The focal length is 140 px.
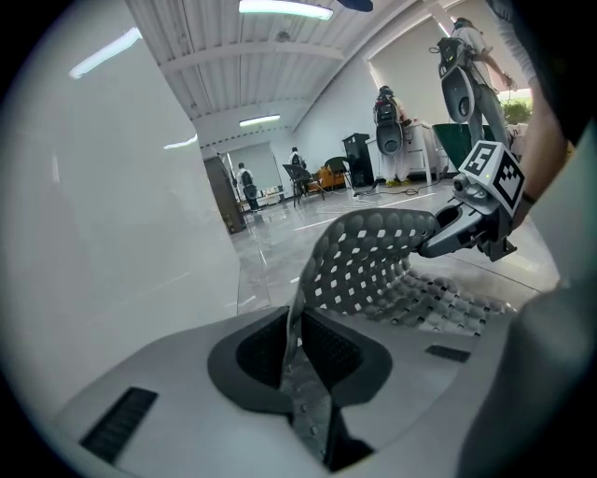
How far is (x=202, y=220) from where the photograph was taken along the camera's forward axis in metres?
0.301

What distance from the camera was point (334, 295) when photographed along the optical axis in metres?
0.159

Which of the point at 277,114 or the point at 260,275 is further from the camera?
the point at 277,114

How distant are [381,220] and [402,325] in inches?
5.45

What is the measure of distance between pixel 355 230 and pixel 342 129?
4150 millimetres

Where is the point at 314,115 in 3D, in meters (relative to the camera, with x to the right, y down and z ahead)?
(0.569, -3.827, 3.523)

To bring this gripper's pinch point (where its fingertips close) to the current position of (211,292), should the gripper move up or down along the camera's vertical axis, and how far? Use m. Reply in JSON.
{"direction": "down", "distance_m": 0.041}

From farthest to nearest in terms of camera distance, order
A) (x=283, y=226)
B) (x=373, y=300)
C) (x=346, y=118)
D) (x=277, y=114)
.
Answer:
(x=277, y=114), (x=346, y=118), (x=283, y=226), (x=373, y=300)

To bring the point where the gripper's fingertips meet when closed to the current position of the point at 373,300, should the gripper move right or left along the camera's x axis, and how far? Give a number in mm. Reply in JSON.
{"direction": "right", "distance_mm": 102}

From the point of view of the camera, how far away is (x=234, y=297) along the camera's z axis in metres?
0.320

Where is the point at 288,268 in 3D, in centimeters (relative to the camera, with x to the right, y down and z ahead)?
(-2.4, 9.1, 42.3)

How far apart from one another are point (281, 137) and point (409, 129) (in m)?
4.941

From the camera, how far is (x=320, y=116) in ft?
11.024

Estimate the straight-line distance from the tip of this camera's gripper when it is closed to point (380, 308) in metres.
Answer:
0.127

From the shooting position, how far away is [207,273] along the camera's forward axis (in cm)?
23.3

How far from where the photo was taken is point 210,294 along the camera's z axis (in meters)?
0.209

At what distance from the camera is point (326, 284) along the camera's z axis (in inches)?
5.98

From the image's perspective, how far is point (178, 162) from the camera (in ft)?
0.736

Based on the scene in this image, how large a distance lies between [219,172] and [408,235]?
144.9cm

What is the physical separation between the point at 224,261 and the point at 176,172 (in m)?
0.248

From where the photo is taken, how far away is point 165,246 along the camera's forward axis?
0.446ft

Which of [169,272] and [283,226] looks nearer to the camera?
[169,272]

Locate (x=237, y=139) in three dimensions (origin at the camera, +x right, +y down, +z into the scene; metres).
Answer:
(-2.258, -3.800, 4.512)

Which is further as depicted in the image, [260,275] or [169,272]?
[260,275]

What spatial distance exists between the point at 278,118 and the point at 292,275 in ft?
18.068

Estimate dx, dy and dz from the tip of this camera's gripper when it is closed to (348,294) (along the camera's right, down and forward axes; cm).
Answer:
(5.9, 1.9, 6.0)

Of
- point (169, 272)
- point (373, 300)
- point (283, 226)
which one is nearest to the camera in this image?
point (169, 272)
